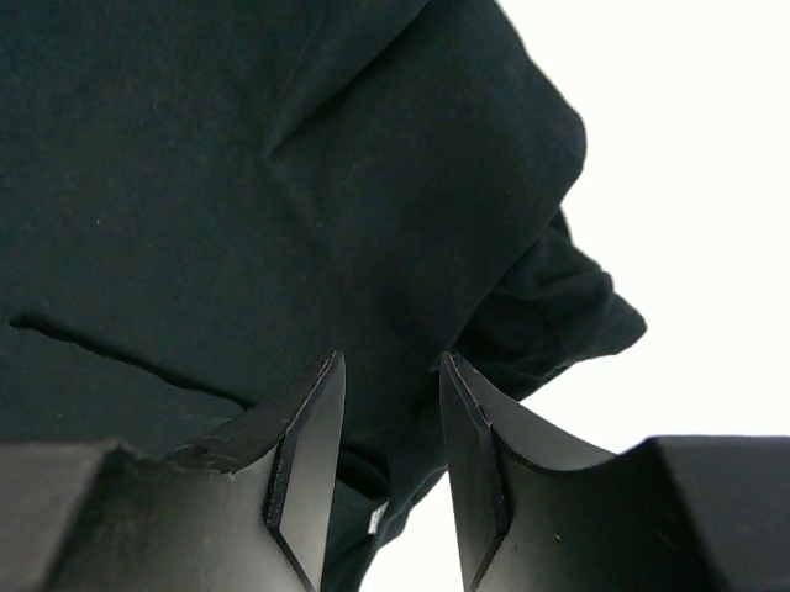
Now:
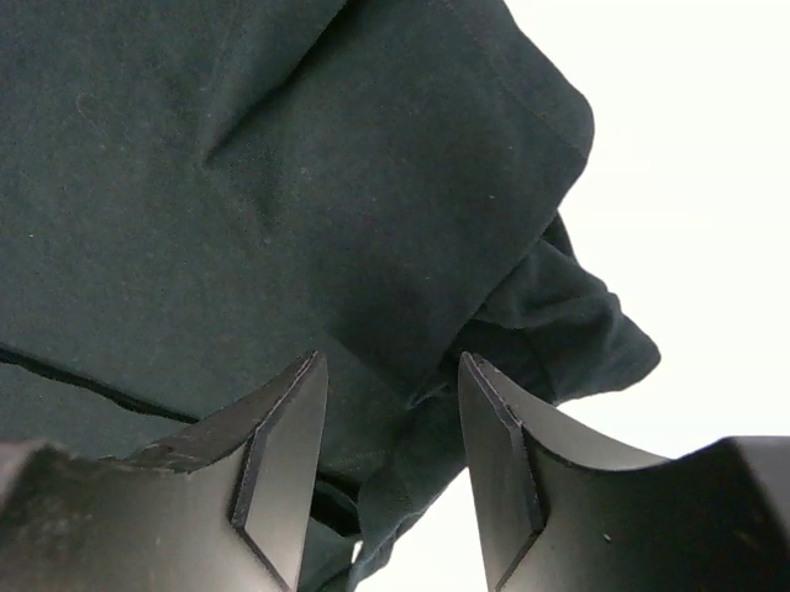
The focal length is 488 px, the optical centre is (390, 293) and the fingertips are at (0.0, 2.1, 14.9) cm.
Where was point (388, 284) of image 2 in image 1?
[420, 262]
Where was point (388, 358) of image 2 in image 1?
[417, 328]
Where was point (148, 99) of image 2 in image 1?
[218, 102]
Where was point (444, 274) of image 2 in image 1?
[469, 254]
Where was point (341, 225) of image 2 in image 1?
[383, 211]
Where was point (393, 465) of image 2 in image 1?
[418, 427]
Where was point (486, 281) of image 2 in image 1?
[505, 260]
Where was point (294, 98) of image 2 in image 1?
[351, 104]
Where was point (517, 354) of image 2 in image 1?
[531, 322]
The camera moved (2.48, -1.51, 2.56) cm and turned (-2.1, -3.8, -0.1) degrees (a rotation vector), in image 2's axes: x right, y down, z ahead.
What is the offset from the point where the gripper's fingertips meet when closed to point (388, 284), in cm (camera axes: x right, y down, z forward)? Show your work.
In image 1: (420, 262)
Lens distortion: small
Without the rotation = (420, 262) rotated by (2.1, 3.8, 0.1) degrees = (453, 244)
Shift in x = 453 - 388 = 65 px
Pixels from centre = 453 - 390 = 63 px
Depth = (focal length * move right - pixels from centre * move ahead) / shift = (488 * 2.48 - 63 * 2.56) / 65 = (1210.24 - 161.28) / 65 = 1048.96 / 65 = 16.1 cm
Right of the camera = (x - centre x) * depth / focal length = (388 - 390) * 16.1 / 488 = -0.1 cm
Down from the camera = (y - centre y) * depth / focal length = (284 - 293) * 16.1 / 488 = -0.3 cm
From the fingertips = (right, down, depth) - fingertips = (-0.1, -0.3, 16.1) - (0.0, 2.1, 14.9) = (-0.1, -2.4, 1.2) cm
Between the fingers? no
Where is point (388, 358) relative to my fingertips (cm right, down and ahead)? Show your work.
In image 1: (417, 328)
Lens distortion: small
Without the rotation = (417, 328) rotated by (2.1, 3.8, 0.1) degrees = (450, 310)
Shift in x = 450 - 388 = 62 px
Pixels from centre = 450 - 390 = 60 px
Depth = (focal length * move right - pixels from centre * move ahead) / shift = (488 * 2.48 - 60 * 2.56) / 62 = (1210.24 - 153.6) / 62 = 1056.64 / 62 = 17.0 cm
Right of the camera = (x - centre x) * depth / focal length = (388 - 390) * 17.0 / 488 = -0.1 cm
Down from the camera = (y - centre y) * depth / focal length = (358 - 293) * 17.0 / 488 = 2.3 cm
From the fingertips = (right, down, depth) - fingertips = (-0.1, 2.3, 17.0) - (0.0, 2.1, 14.9) = (-0.1, 0.2, 2.1) cm
Between the fingers? maybe
